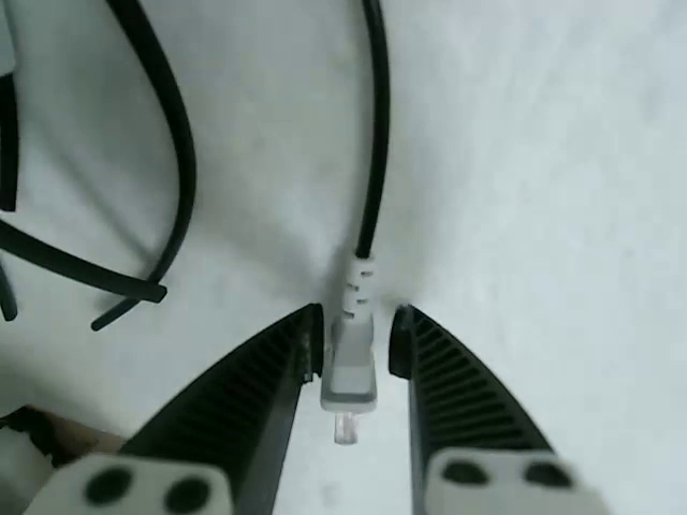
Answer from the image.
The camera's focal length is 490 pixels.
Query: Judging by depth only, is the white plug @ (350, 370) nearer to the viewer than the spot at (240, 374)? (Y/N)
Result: N
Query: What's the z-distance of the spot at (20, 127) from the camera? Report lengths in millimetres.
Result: ~115 millimetres
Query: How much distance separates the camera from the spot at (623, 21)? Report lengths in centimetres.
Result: ~8.5 centimetres
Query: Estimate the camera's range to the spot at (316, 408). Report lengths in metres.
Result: ~0.154 metres
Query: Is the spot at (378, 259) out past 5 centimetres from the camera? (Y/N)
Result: Y
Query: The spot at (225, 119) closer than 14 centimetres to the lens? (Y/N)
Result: Y
